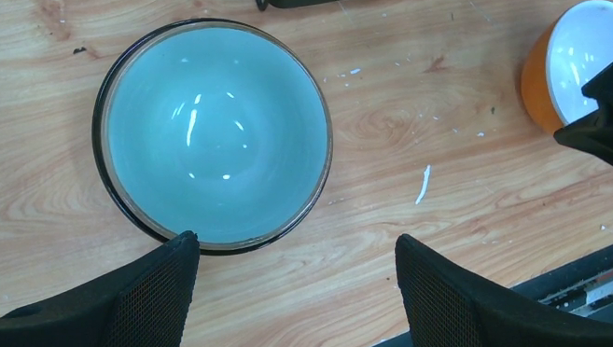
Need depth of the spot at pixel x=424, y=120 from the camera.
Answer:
13.2 inches
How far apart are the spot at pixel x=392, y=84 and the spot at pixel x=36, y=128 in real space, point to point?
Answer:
10.0 inches
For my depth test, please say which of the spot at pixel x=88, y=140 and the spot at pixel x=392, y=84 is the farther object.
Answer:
the spot at pixel x=392, y=84
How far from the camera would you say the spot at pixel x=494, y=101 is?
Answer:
14.1 inches
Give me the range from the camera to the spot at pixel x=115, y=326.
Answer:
3.2 inches
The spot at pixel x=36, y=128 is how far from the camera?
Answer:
9.8 inches
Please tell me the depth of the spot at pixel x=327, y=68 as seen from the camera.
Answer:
12.3 inches
